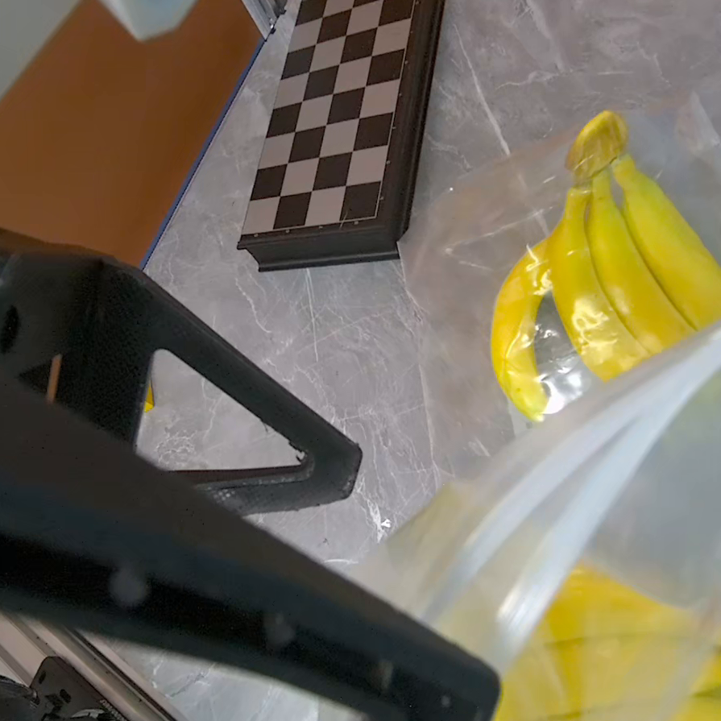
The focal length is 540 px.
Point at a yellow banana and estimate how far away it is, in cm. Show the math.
Position in the image: (524, 286)
Opposite edges: (519, 409), (520, 261)
Span in pixels = sqrt((520 - 519)^2 + (409 - 261)^2) = 148 px
True span ≈ 11.4 cm
Distance = focal length * true span / span in pixels = 540 * 11.4 / 148 = 41.6 cm
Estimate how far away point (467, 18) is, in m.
0.56
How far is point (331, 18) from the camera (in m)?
0.58
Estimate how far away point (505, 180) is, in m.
0.48
